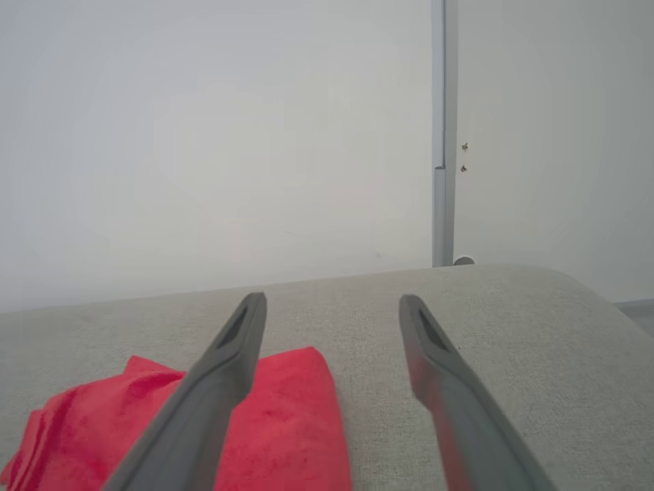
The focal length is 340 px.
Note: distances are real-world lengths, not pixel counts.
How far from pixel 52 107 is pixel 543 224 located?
2.950 ft

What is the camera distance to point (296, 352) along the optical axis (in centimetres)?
23.8

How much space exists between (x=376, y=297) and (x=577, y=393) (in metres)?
0.20

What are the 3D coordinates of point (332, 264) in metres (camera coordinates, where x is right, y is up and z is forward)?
(0.009, -0.037, 0.638)

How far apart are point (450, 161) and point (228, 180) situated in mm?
388

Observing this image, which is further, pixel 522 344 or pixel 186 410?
pixel 522 344

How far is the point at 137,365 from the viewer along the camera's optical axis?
27.7 centimetres

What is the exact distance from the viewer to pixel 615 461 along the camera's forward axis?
0.655 feet

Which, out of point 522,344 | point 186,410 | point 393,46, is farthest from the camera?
point 393,46

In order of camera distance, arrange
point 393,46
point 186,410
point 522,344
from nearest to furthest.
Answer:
point 186,410 < point 522,344 < point 393,46

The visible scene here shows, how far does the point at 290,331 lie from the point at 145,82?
45.0 centimetres

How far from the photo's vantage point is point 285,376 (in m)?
0.22

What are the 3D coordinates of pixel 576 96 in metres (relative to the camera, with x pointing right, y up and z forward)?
(0.431, 0.257, 0.569)

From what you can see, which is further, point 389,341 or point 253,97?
point 253,97

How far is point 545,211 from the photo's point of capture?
0.65m

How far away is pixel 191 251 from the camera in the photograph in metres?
0.63

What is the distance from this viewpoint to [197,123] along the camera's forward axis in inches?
21.27

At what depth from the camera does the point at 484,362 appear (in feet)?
0.92

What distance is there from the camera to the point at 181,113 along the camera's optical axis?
0.53 m

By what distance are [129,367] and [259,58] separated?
451 mm

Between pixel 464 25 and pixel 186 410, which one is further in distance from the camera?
pixel 464 25

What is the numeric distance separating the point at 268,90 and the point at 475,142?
0.37 metres

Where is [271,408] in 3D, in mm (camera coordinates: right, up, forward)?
(-33, -97, 200)
